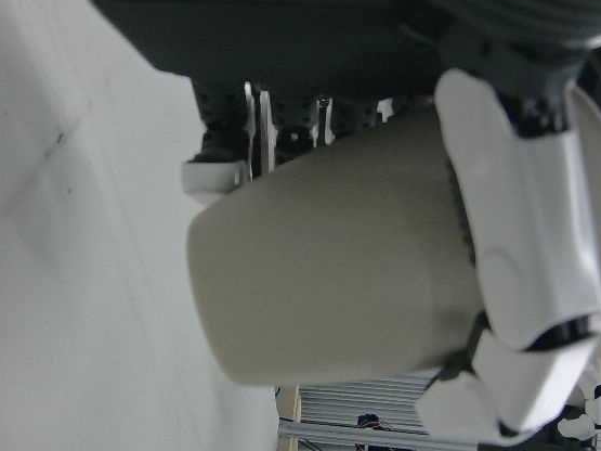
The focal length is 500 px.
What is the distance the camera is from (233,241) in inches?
4.75

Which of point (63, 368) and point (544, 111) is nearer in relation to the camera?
point (544, 111)

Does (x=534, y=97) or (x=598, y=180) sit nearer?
(x=534, y=97)

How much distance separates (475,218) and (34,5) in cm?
23.1

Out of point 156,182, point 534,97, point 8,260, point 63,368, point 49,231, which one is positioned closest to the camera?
point 534,97

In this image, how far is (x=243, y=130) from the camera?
15.7 cm

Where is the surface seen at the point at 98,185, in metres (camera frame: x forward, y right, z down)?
(0.297, -0.121, -0.024)

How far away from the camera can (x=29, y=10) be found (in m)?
0.225

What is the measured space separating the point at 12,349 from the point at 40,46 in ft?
0.467

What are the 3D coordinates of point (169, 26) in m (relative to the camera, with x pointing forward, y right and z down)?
(0.085, -0.022, -0.034)

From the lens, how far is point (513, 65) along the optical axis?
0.070 metres

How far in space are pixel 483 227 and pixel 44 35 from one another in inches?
9.24

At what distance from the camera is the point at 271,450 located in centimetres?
125.6

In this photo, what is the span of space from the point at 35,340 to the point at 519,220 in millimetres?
243

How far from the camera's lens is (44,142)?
0.796ft

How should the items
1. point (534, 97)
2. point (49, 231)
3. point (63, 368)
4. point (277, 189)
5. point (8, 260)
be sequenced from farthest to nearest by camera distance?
point (63, 368), point (49, 231), point (8, 260), point (277, 189), point (534, 97)

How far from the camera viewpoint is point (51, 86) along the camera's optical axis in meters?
0.245

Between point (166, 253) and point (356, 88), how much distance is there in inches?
13.51

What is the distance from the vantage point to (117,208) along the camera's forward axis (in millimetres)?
325

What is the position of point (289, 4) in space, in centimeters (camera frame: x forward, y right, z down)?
(7.7, -0.2, -3.4)

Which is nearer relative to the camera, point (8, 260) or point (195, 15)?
point (195, 15)

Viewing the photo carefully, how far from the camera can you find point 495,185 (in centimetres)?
7.8

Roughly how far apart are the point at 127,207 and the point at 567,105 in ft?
1.011
